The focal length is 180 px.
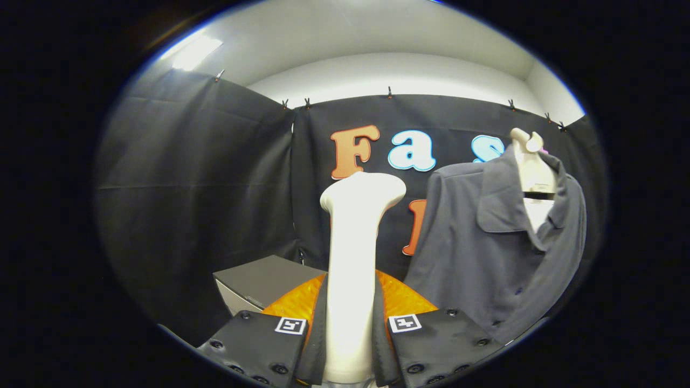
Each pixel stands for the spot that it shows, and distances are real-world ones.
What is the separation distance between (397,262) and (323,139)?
921mm

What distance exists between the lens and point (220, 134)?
62.6 cm

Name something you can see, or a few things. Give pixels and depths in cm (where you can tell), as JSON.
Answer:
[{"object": "grey collared shirt", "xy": [485, 248], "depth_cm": 19.7}, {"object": "white garment steamer", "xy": [353, 253], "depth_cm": 11.7}, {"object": "cream mannequin bust", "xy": [531, 167]}, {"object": "grey box", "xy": [259, 283], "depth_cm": 44.6}]

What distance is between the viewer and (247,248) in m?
0.800

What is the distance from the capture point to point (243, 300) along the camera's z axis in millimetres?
358

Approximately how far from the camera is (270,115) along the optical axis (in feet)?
2.941

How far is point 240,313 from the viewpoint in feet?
0.190

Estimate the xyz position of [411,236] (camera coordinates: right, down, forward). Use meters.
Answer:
(0.311, 0.205, 0.844)

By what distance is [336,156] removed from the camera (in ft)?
3.240

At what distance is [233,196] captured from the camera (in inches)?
29.29

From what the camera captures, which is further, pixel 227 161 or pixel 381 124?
pixel 381 124

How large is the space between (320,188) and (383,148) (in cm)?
44.8

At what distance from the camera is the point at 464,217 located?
0.727ft

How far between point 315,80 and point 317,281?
2.290 m

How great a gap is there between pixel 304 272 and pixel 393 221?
20.64 inches

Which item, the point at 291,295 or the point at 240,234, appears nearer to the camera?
the point at 291,295

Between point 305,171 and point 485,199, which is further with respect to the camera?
point 305,171

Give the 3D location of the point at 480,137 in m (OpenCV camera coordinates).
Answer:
(0.685, -0.385, 0.678)
